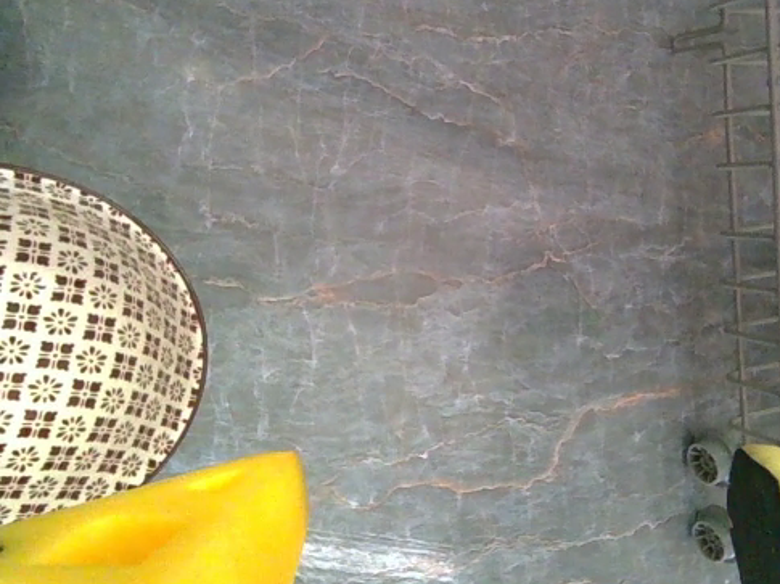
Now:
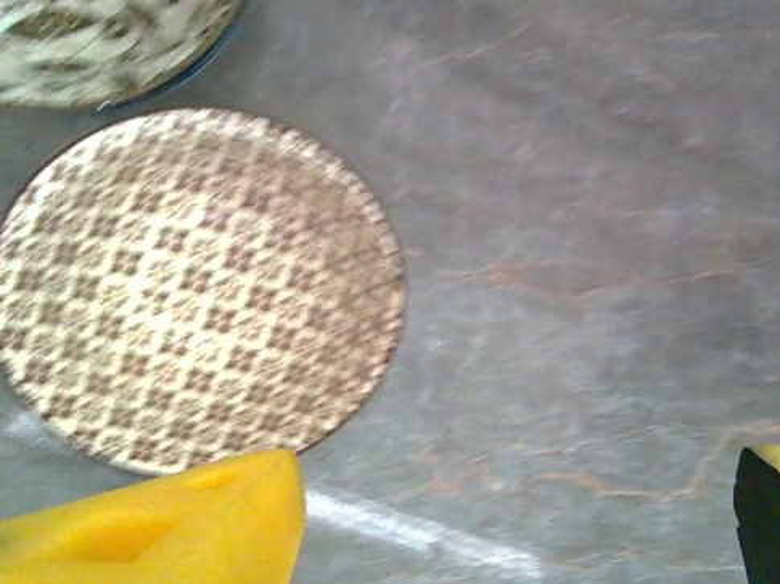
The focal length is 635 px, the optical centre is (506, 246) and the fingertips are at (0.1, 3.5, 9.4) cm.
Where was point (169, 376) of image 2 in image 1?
out of view
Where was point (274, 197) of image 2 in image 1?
[50, 247]
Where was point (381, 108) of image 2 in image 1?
[175, 138]
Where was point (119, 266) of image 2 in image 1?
out of view
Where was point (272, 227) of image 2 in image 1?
[55, 279]
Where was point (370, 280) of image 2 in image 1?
[168, 322]
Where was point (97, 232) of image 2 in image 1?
out of view
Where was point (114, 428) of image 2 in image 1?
out of view
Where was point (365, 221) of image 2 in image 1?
[153, 262]
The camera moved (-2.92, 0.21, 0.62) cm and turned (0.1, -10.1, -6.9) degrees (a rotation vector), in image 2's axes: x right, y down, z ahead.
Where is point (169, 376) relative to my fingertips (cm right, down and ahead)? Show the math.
In image 1: out of view, so can't triangulate
Depth by eye ≈ 22.4 cm
Right of the camera = (x − centre x) × depth / focal length = (169 − 506) × 22.4 / 635 = -11.9 cm
Down from the camera = (y − centre y) × depth / focal length = (376 − 246) × 22.4 / 635 = 4.6 cm
From the fingertips = (right, down, depth) − fingertips = (-11.9, 4.6, 22.4) − (0.1, 3.5, 9.4) = (-12.0, 1.1, 13.0) cm
Between the fingers? no
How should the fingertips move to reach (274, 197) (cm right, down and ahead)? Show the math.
In image 1: (50, 247)
Lens distortion: small
Without the rotation = (50, 247) rotated by (-0.1, 10.1, 6.9) degrees = (204, 205)
Parallax in x = 204 − 274 = -70 px
Pixels from centre = 204 − 506 = -302 px
Depth = (focal length × move right − pixels from centre × move ahead) / parallax = (635 × (-2.92) − (-302) × 0.62) / (-70) = (-1854.2 − (-187.24)) / (-70) = -1666.96 / (-70) = 23.8 cm
Right of the camera = (x − centre x) × depth / focal length = (274 − 506) × 23.8 / 635 = -8.7 cm
Down from the camera = (y − centre y) × depth / focal length = (197 − 246) × 23.8 / 635 = -1.8 cm
From the fingertips = (right, down, depth) − fingertips = (-8.7, -1.8, 23.8) − (0.1, 3.5, 9.4) = (-8.8, -5.3, 14.4) cm
Between the fingers? no
